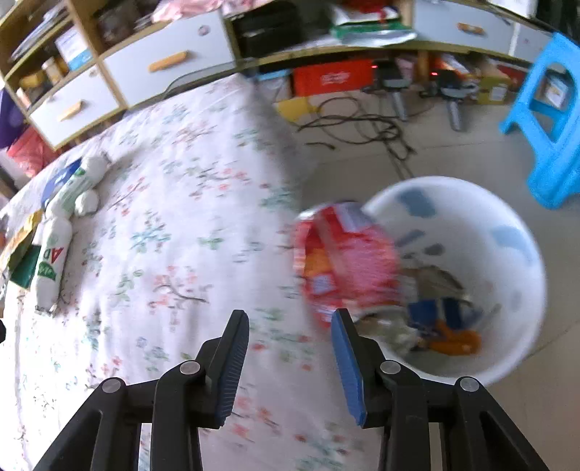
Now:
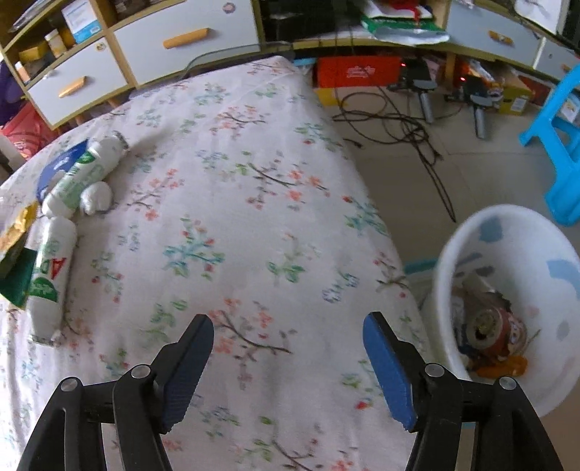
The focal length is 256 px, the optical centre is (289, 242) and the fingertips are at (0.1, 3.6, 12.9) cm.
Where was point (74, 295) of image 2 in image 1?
[68, 276]
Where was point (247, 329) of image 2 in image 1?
[180, 286]
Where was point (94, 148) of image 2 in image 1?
[86, 164]
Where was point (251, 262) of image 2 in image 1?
[187, 238]
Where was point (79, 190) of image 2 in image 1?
[74, 197]
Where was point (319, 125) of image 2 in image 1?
[254, 130]
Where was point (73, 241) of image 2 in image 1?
[69, 236]
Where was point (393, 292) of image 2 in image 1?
[292, 254]
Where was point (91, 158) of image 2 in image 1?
[82, 172]
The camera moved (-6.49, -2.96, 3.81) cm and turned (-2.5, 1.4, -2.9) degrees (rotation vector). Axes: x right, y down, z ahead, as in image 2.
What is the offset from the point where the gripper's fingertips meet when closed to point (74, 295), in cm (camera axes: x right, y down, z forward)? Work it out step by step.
Same point in image 1: (68, 276)
Lens distortion: too large to triangulate
Depth by eye ≈ 16.3 cm
Right of the camera ≈ -19.0 cm
Down from the camera ≈ 4.7 cm
Offset = (right, down, depth) - fingertips = (-19.0, 4.7, 16.3) - (0.1, 3.6, 12.9) = (-19.1, 1.1, 3.4) cm
Between the fingers? no
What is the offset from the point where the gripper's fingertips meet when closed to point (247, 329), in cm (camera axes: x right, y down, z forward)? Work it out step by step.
Same point in image 1: (180, 286)
Lens distortion: too large to triangulate
Depth by eye ≈ 14.2 cm
Right of the camera ≈ -2.4 cm
Down from the camera ≈ 5.1 cm
Offset = (right, down, depth) - fingertips = (-2.4, 5.1, 14.2) - (0.1, 3.6, 12.9) = (-2.5, 1.5, 1.3) cm
Between the fingers? maybe
